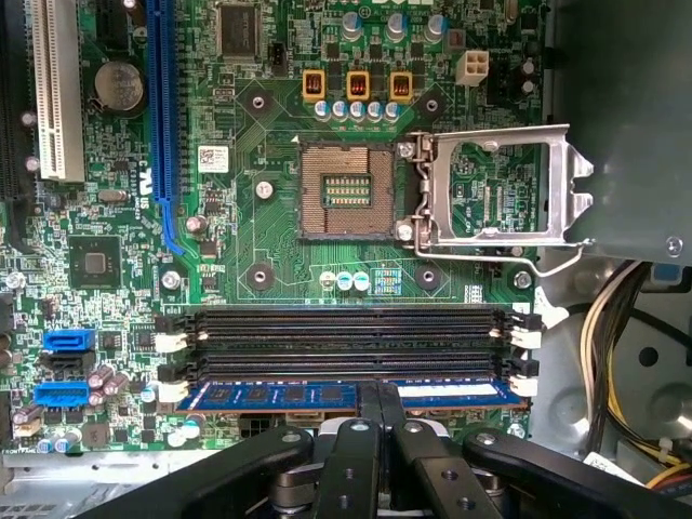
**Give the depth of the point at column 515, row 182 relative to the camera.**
It's about 7.5 in away.

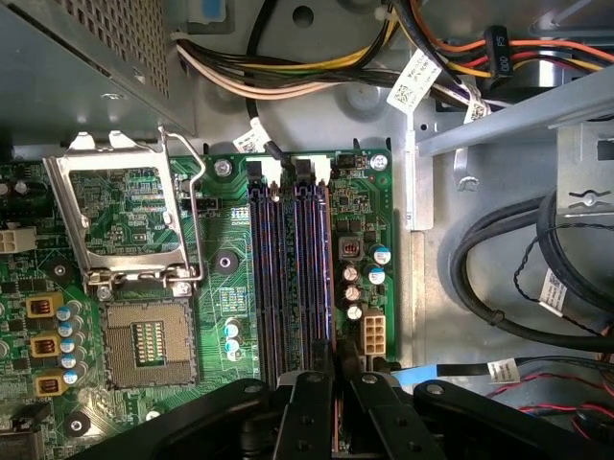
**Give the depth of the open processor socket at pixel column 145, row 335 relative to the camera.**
It's about 7.0 in away.

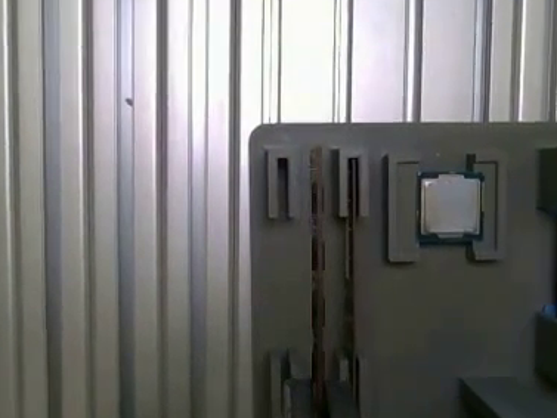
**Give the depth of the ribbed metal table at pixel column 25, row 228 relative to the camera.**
It's about 12.3 in away.

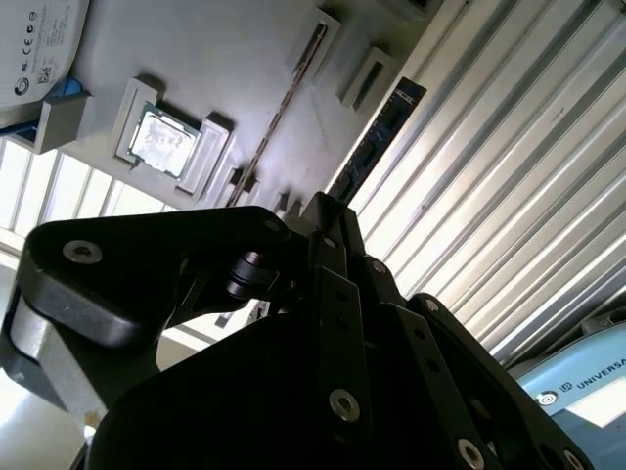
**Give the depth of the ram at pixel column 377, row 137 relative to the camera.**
It's about 5.8 in away.

